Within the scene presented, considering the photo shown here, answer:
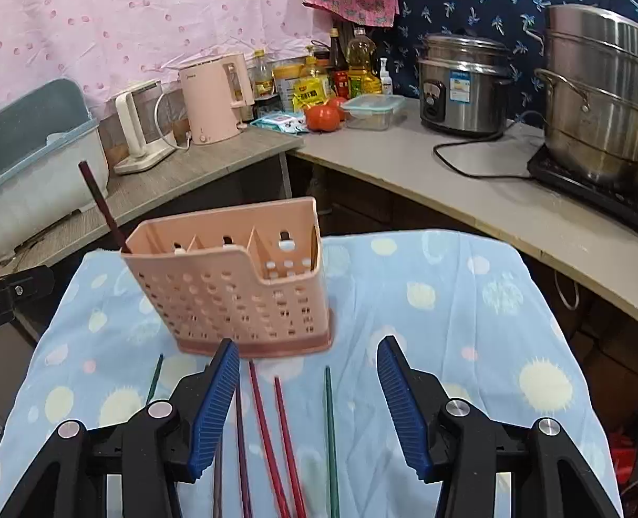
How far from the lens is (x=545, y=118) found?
49.2cm

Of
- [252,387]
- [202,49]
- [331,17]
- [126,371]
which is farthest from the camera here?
[331,17]

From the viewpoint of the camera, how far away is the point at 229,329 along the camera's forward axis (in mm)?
312

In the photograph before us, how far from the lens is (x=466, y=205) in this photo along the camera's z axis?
480 mm

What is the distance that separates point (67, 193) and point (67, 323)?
1.025 ft

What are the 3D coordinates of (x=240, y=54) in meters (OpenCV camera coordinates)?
(-0.191, -0.516, 0.687)

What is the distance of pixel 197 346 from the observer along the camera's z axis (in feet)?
1.120

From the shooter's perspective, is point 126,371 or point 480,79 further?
point 480,79

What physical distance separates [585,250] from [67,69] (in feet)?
3.808

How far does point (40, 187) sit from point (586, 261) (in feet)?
3.175

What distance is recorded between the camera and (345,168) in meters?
0.639

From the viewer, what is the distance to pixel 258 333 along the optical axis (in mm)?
314

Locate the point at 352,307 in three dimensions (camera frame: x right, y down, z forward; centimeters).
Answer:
(3.9, 5.5, 36.9)

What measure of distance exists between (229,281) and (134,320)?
0.227 m

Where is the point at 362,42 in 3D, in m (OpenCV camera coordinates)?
(0.139, -0.663, 0.833)

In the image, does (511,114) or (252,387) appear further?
(511,114)

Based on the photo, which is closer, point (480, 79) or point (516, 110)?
point (480, 79)

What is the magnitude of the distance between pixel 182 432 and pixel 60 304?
21.16 inches

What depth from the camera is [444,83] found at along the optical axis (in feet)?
2.138

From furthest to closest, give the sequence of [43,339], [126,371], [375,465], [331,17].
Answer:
[331,17] → [43,339] → [126,371] → [375,465]

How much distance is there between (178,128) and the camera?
0.886 meters

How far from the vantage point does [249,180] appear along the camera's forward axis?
92.7cm

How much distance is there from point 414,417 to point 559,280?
0.490m
